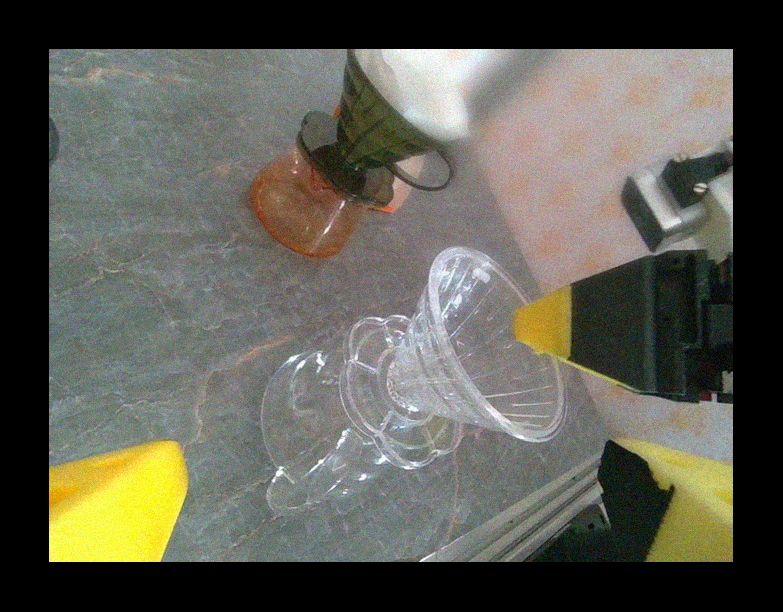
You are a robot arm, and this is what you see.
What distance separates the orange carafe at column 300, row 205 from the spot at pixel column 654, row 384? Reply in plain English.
~27.2 cm
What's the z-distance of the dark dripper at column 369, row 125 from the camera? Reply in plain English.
Maybe 28.9 cm.
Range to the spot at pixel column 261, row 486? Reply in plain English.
The depth is 27.1 cm.
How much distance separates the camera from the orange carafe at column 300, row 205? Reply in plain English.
The depth is 34.2 cm.
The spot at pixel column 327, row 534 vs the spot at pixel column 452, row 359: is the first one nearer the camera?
No
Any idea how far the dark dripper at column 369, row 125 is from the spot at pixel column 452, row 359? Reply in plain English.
Roughly 19.1 cm in a straight line.
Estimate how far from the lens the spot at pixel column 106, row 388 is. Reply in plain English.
23.9 cm.
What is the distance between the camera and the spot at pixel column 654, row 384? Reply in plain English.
Somewhere near 17.4 cm.
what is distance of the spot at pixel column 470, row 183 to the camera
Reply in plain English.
76.3 cm, roughly.
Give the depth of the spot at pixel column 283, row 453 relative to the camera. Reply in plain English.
That's 29.1 cm.
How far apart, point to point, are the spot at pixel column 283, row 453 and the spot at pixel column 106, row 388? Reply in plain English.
Estimated: 11.7 cm.
